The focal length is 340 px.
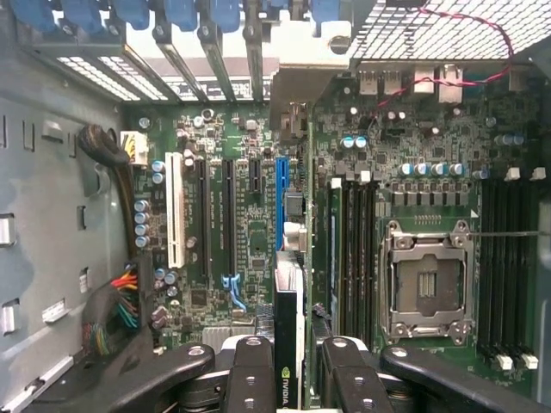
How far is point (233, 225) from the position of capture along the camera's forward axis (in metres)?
0.263

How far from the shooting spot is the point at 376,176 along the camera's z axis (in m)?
0.246

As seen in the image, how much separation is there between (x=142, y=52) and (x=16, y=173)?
8.1 cm

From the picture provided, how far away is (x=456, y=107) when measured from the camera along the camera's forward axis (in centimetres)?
25.3

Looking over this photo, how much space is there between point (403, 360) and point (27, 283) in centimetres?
16.5

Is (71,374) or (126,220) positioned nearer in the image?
(71,374)

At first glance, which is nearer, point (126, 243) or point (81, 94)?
point (81, 94)

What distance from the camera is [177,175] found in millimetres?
252

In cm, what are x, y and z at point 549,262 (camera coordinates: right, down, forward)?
(21.6, 4.1, 26.4)

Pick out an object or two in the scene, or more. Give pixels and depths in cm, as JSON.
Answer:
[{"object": "gpu", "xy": [286, 317], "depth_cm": 12.2}, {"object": "motherboard", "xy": [232, 146], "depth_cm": 26.2}, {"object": "processor socket", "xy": [426, 275], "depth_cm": 26.9}]

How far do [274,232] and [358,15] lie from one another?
0.157 m

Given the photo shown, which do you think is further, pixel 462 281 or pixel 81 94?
pixel 462 281

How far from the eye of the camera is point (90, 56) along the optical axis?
163 millimetres

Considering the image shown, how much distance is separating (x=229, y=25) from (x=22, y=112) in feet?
0.340

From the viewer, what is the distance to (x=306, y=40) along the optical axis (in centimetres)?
11.0

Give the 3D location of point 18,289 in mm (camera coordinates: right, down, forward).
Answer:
(-116, 36, 152)

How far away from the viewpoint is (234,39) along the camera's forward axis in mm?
155

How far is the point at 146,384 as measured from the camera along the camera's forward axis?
8.2cm
